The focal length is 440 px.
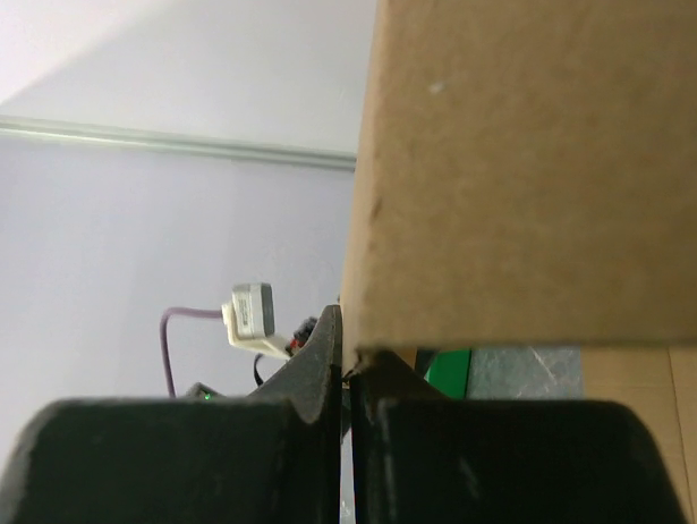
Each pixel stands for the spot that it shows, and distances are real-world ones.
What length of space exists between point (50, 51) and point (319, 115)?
42.7 cm

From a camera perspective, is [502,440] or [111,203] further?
[111,203]

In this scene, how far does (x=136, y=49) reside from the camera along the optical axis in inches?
25.95

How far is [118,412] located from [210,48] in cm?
71.6

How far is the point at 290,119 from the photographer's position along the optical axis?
815 mm

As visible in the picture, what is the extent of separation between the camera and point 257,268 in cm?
87.8

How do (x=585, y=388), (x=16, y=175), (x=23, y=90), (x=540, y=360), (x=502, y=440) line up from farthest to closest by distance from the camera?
(x=16, y=175)
(x=23, y=90)
(x=540, y=360)
(x=585, y=388)
(x=502, y=440)

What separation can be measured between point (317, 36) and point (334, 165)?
0.340m

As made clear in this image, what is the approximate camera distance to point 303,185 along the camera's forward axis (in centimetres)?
92.8

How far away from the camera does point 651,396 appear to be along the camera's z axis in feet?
0.931

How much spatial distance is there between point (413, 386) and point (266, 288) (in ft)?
0.948

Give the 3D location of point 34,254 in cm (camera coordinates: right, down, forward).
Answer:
(-59.7, -1.4, 83.7)

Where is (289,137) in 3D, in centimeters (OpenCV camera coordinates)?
(-11.7, -24.6, 87.9)

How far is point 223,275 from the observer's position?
0.867 m

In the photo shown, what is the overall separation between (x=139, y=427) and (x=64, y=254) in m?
0.968

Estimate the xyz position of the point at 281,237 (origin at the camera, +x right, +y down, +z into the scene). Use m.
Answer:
(-0.135, -0.049, 0.898)

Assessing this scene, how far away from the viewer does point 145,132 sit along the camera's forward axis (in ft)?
2.916

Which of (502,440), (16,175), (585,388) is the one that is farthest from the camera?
(16,175)

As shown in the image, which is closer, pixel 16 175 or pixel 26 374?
pixel 26 374

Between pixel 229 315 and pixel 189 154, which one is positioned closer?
pixel 229 315

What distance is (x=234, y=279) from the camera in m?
0.868

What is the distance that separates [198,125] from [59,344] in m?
0.481

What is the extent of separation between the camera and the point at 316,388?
81 millimetres
